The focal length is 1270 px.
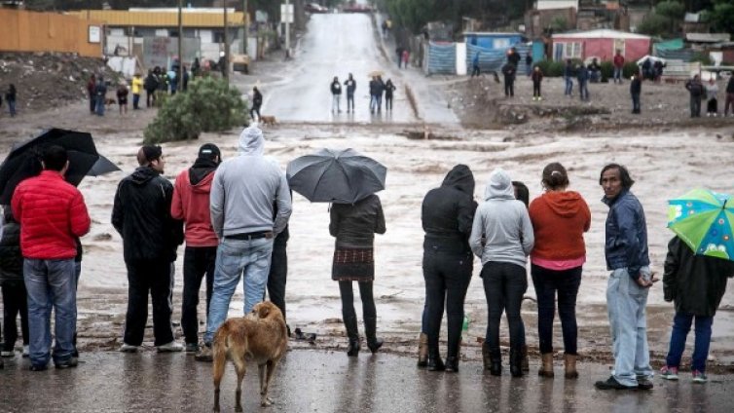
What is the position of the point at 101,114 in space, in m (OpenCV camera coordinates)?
(-10.12, -3.51, 48.59)

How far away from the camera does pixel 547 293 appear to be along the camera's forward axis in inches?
396

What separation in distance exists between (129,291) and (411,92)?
157 feet

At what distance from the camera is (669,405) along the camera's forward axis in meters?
9.17

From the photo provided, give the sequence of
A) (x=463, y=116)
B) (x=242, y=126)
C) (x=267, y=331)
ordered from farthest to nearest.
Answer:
(x=463, y=116) → (x=242, y=126) → (x=267, y=331)

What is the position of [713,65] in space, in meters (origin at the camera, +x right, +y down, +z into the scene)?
(16.41, -6.67, 60.41)

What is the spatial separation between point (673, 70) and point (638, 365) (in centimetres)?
5088

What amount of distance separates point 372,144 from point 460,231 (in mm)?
23993

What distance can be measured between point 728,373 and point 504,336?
8.89 feet

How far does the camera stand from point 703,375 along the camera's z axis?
10.0 metres

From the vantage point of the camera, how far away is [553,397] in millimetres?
9336

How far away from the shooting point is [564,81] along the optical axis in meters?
54.1

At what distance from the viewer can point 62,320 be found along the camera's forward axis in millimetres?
10094

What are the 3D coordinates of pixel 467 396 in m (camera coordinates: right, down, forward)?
(0.74, 1.39, 9.33)

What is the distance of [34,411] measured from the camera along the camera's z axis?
8570 millimetres

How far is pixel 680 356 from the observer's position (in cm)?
1021

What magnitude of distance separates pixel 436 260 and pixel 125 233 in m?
2.59

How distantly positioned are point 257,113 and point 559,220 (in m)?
37.0

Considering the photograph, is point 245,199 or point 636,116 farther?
point 636,116

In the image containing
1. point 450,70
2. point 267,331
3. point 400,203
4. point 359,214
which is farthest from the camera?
point 450,70

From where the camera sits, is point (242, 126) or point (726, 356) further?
point (242, 126)

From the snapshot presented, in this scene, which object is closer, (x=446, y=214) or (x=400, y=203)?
(x=446, y=214)

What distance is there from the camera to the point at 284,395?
9.22 metres
